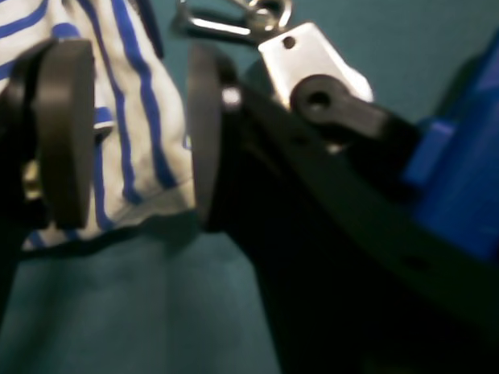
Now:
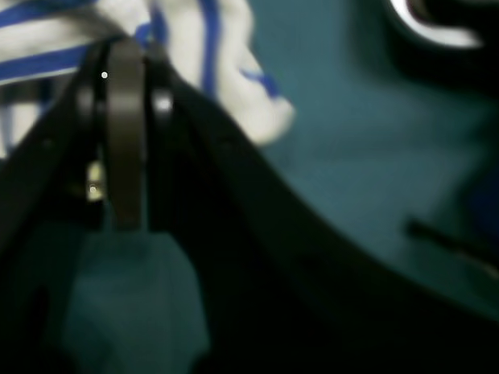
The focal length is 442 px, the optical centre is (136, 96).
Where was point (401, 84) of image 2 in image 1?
hidden
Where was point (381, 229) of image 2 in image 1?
hidden
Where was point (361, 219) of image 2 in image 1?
hidden
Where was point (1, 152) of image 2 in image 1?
out of view
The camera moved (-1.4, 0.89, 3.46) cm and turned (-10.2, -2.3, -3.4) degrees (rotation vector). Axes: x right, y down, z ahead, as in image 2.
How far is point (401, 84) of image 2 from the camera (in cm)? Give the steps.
Match in image 1: hidden, so can't triangulate
Depth ≈ 13.1 cm
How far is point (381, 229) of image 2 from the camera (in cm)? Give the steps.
Match in image 1: hidden, so can't triangulate
Depth ≈ 13.7 cm
